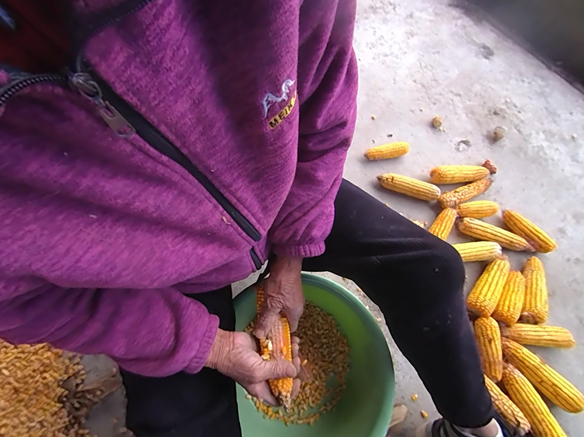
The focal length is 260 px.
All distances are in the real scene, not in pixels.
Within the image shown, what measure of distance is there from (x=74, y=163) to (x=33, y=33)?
0.066 m

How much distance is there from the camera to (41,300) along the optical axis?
0.789ft

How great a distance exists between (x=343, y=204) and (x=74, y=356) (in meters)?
0.698

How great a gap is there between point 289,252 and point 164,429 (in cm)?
28.5

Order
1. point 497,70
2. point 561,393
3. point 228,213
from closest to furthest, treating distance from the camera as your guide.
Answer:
point 228,213 < point 561,393 < point 497,70

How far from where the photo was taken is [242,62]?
155mm

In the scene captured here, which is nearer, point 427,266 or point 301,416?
point 427,266

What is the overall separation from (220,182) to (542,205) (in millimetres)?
951

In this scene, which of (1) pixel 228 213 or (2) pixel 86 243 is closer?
(2) pixel 86 243

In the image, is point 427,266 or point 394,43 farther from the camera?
point 394,43

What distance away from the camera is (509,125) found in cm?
85.4

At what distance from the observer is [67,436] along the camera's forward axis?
522mm

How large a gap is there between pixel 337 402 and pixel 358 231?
42.0 centimetres

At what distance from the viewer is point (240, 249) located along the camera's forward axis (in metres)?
0.258

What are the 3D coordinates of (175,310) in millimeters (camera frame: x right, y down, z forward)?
(-158, 124, 346)

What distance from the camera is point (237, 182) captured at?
0.222m

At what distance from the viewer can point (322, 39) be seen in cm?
19.7

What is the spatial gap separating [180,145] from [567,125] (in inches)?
49.65

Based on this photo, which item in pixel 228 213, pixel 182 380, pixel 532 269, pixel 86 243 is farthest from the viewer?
pixel 532 269

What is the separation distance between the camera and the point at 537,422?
514 mm

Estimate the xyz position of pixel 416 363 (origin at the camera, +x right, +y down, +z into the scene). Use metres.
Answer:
(0.217, 0.253, 0.447)

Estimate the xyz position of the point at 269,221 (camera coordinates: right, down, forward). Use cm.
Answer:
(-2.3, 0.3, 26.2)

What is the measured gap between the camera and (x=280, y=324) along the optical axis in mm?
413
